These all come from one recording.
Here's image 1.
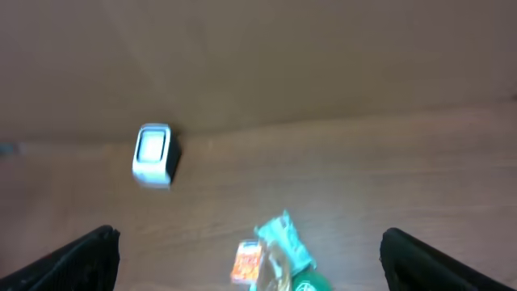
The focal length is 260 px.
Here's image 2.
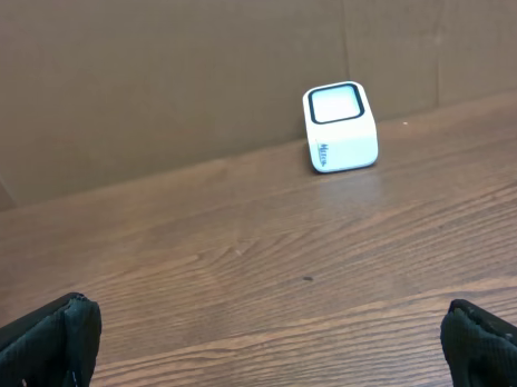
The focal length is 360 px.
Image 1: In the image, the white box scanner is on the left.
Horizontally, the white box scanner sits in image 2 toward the right.
